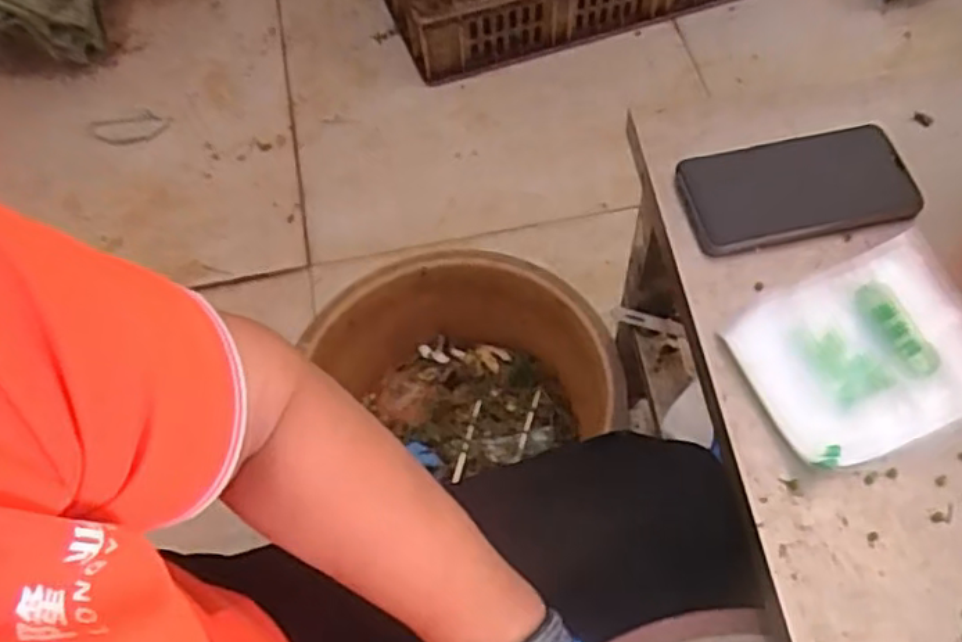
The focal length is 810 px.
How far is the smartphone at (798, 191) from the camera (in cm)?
53.8
